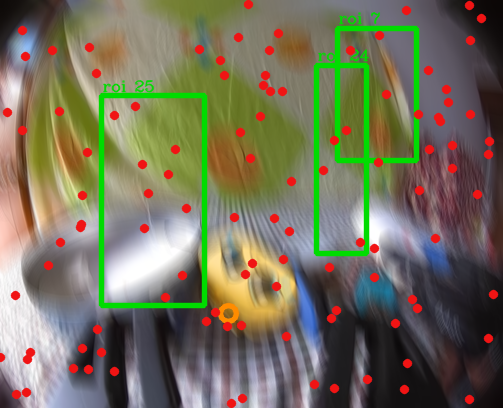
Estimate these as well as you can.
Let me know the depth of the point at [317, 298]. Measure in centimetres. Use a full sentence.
The depth of the point at [317, 298] is 7.8 cm.
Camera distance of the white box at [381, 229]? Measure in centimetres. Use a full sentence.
The estimated depth of the white box at [381, 229] from the camera is 14.1 cm.
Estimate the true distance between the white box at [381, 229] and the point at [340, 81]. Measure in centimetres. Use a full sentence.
A straight line from the white box at [381, 229] to the point at [340, 81] would be 58.4 cm long.
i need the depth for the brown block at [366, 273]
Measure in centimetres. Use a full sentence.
Along the camera's viewing axis, the brown block at [366, 273] is 18.5 cm out.
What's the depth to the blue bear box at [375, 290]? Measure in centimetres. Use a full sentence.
The camera sees the blue bear box at [375, 290] at a depth of 16.0 cm.
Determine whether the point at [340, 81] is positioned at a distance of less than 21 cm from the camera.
no
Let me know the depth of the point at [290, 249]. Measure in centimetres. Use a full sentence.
The photo places the point at [290, 249] at a depth of 27.7 cm.
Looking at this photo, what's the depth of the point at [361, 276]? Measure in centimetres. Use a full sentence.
The range from the camera to the point at [361, 276] is 18.7 cm.
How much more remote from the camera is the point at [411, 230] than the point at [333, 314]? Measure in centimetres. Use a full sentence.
The depth of the point at [411, 230] exceeds that of the point at [333, 314] by 30.4 cm.
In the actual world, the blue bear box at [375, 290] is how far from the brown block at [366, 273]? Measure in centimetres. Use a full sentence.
The 3D distance between the blue bear box at [375, 290] and the brown block at [366, 273] comes to 2.8 cm.
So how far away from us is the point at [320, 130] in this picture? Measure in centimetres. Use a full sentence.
Along the camera's viewing axis, the point at [320, 130] is 50.8 cm out.
